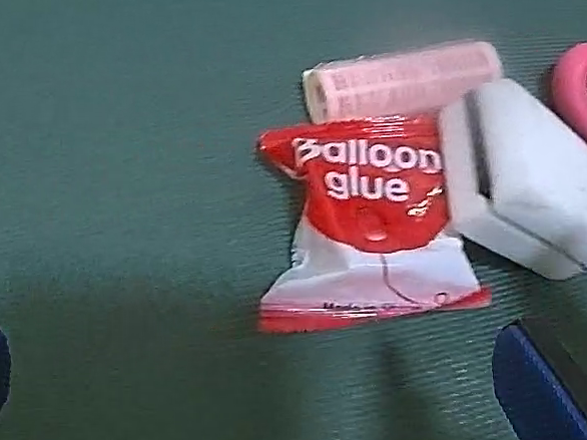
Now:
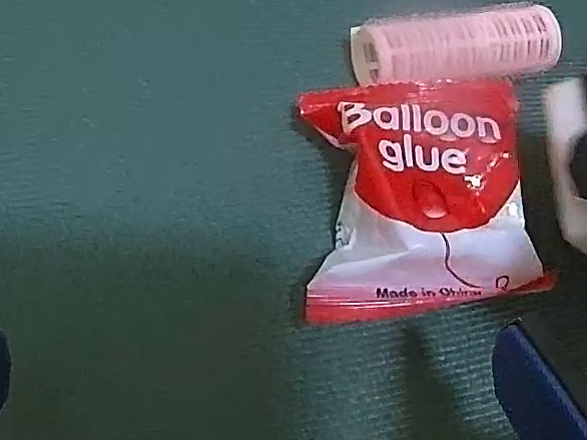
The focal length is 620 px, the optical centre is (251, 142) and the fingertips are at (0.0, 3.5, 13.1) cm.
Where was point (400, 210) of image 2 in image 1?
[344, 234]
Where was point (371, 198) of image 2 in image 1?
[319, 224]
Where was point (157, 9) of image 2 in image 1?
[128, 57]
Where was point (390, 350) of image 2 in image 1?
[363, 357]
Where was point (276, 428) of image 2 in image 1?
[244, 430]
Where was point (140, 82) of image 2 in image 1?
[112, 125]
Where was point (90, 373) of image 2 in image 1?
[70, 384]
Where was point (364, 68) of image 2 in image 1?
[316, 108]
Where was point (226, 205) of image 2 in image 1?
[189, 234]
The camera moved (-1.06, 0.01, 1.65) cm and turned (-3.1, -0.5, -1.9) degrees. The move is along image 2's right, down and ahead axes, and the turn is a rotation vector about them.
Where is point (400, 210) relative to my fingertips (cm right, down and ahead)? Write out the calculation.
In image 1: (344, 234)
Lens distortion: small
Without the rotation = (344, 234) rotated by (3.1, 0.5, 1.9) degrees = (346, 203)
Shift in x = 346 - 400 = -54 px
Pixels from centre = 346 - 251 = 95 px
Depth = (focal length * move right - pixels from centre * move ahead) / shift = (620 * (-1.06) - 95 * 1.65) / (-54) = (-657.2 - 156.75) / (-54) = -813.95 / (-54) = 15.1 cm
Right of the camera = (x - centre x) * depth / focal length = (400 - 251) * 15.1 / 620 = 3.6 cm
Down from the camera = (y - centre y) * depth / focal length = (210 - 142) * 15.1 / 620 = 1.7 cm
Offset = (right, down, depth) - fingertips = (3.6, 1.7, 15.1) - (0.0, 3.5, 13.1) = (3.6, -1.8, 2.0) cm
Between the fingers? no
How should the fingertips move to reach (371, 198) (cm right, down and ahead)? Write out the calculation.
In image 1: (319, 224)
Lens distortion: small
Without the rotation = (319, 224) rotated by (3.1, 0.5, 1.9) degrees = (322, 192)
Shift in x = 322 - 371 = -49 px
Pixels from centre = 322 - 251 = 71 px
Depth = (focal length * move right - pixels from centre * move ahead) / shift = (620 * (-1.06) - 71 * 1.65) / (-49) = (-657.2 - 117.15) / (-49) = -774.35 / (-49) = 15.8 cm
Right of the camera = (x - centre x) * depth / focal length = (371 - 251) * 15.8 / 620 = 3.1 cm
Down from the camera = (y - centre y) * depth / focal length = (198 - 142) * 15.8 / 620 = 1.4 cm
Offset = (right, down, depth) - fingertips = (3.1, 1.4, 15.8) - (0.0, 3.5, 13.1) = (3.1, -2.1, 2.7) cm
Between the fingers? no
